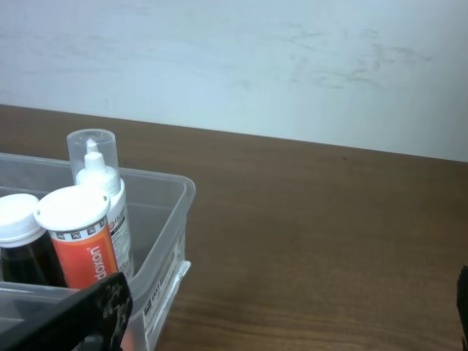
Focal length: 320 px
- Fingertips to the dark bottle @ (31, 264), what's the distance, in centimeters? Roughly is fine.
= 18
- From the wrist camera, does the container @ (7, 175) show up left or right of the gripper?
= left
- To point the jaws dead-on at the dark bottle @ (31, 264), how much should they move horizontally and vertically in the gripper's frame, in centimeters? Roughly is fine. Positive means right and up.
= [-15, -6]
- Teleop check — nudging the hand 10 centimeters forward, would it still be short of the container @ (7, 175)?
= Yes.
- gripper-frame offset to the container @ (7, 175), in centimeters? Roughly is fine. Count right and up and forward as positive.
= [-24, -4, 18]
